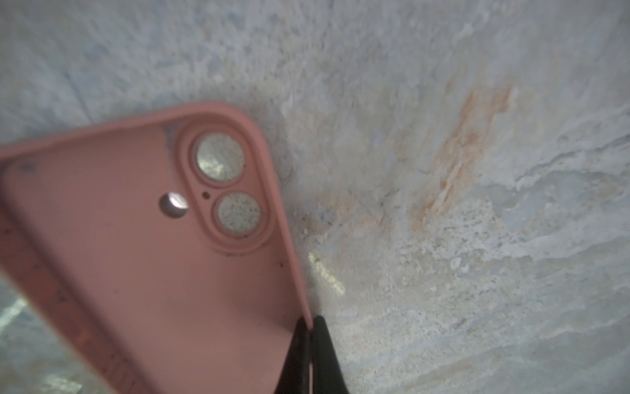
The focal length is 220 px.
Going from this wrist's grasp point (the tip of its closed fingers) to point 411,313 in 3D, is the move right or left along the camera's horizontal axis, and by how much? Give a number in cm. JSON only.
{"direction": "right", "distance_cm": 5.1}

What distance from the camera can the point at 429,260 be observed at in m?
0.099

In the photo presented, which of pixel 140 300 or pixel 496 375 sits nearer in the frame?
pixel 140 300

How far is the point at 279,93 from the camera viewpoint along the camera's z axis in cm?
6.5

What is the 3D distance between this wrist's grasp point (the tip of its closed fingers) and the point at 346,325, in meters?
0.020

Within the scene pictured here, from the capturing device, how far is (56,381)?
0.084 m

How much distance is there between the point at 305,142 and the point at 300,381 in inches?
2.57

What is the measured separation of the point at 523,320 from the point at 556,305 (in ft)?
0.071

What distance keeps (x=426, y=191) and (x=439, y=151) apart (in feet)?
0.048

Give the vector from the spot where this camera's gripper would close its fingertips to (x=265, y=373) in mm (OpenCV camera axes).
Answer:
(-20, 25, 10)

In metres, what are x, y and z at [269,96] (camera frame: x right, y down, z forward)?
(-0.012, -0.029, 0.064)

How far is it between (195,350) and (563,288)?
0.197 meters

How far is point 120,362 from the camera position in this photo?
0.088 meters

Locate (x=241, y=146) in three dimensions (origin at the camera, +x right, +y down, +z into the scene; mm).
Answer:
(-21, -16, 69)

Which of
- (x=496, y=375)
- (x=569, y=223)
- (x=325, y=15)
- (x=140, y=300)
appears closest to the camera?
(x=325, y=15)

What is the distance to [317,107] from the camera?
0.068 m

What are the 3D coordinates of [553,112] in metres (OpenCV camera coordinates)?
(0.094, -0.032, 0.084)

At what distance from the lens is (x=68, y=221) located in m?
0.068

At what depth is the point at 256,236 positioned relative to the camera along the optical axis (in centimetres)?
7.9

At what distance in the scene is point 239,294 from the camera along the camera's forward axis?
0.087 m

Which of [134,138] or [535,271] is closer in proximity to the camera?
[134,138]

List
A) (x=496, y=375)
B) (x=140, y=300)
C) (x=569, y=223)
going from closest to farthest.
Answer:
(x=140, y=300)
(x=569, y=223)
(x=496, y=375)

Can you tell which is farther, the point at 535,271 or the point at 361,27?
the point at 535,271

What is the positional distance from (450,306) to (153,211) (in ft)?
0.451

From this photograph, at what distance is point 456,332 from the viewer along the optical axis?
121 millimetres

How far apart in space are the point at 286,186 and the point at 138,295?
0.066 m

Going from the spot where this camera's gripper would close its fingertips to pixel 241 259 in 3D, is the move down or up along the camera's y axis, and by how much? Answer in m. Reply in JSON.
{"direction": "up", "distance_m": 0.031}
